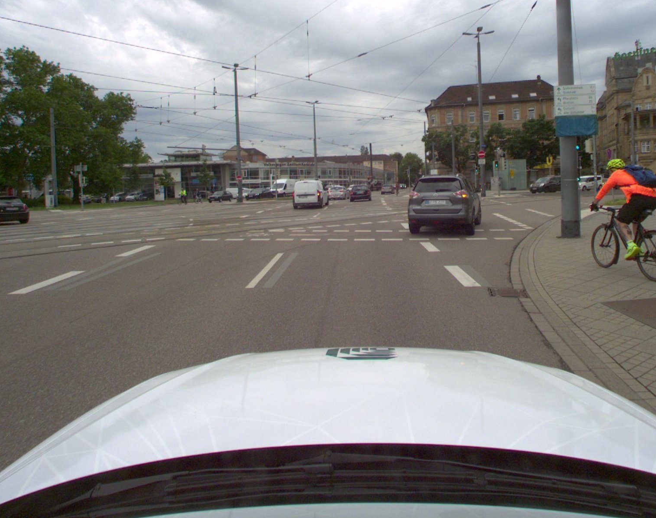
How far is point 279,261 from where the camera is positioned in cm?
841

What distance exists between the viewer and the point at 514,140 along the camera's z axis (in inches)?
2500

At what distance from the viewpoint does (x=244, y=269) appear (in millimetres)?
7835

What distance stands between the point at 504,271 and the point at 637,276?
185 centimetres

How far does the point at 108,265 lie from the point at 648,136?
81.4 metres

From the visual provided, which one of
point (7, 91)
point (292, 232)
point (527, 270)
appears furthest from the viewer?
point (7, 91)

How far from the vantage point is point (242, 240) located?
37.4ft

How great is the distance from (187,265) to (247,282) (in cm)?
195

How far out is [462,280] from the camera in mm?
6402

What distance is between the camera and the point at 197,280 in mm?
6935

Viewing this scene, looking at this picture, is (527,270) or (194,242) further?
(194,242)

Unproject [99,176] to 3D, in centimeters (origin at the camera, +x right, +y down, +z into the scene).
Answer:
(-3161, -1157, 5993)

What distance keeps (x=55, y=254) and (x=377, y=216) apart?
1116 cm

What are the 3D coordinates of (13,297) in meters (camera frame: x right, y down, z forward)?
(-4.29, 0.47, 6.26)

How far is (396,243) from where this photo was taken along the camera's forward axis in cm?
1026

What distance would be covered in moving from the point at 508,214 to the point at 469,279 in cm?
1198

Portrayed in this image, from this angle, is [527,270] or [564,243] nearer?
[527,270]

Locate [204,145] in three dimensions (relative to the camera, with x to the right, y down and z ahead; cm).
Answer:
(-1287, -1177, 4376)

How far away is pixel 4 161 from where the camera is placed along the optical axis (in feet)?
182

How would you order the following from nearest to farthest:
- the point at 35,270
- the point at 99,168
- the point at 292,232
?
the point at 35,270, the point at 292,232, the point at 99,168

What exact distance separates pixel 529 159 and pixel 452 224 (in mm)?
61732

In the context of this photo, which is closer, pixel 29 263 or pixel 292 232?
pixel 29 263

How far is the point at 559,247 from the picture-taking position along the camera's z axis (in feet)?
28.8
